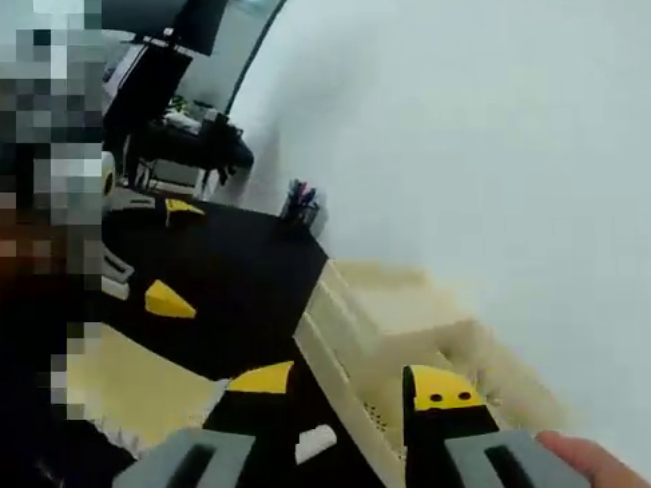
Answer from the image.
Quick one: depth of point [130, 167] (millimetres)? Roughly is fine.
roughly 939 mm

Hey, which is nearer the camera, point [218, 159] or point [407, 194]?
point [407, 194]

If I'm looking through this camera, how far away is point [185, 174] (millimetres)? Roughly is fine.
roughly 2256 mm

What is the distance between the camera and point [568, 211] (millimetres)? Roughly is fine.
roughly 284 mm

Find the depth of point [288, 159]. In millimetres, please. Roughly is fine.
roughly 1035 mm

Give the depth of point [532, 63] relative to the camera. In millimetres, please. Roughly is fine.
roughly 318 mm

